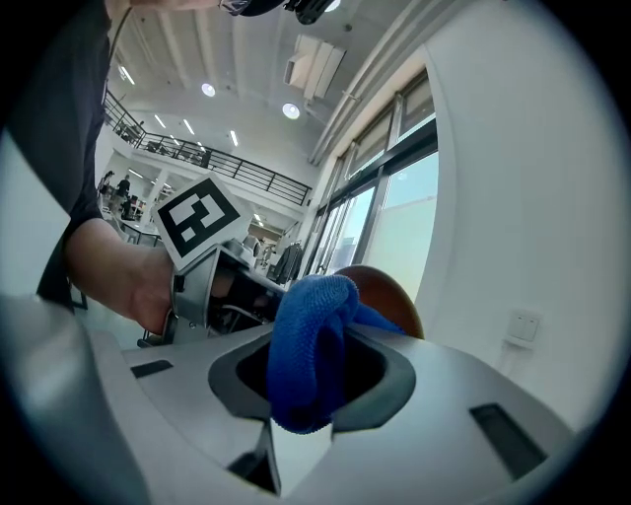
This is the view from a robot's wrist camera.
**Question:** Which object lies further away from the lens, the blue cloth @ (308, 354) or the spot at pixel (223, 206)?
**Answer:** the spot at pixel (223, 206)

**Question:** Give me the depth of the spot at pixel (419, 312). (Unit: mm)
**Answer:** approx. 450 mm

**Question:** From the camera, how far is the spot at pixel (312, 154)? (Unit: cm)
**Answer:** approx. 484.4 cm

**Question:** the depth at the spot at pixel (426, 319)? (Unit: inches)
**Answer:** approx. 16.4 in

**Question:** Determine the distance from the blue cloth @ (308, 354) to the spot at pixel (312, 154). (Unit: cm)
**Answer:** approx. 588.3 cm

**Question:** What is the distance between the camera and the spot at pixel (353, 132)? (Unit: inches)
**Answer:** approx. 125.6 in

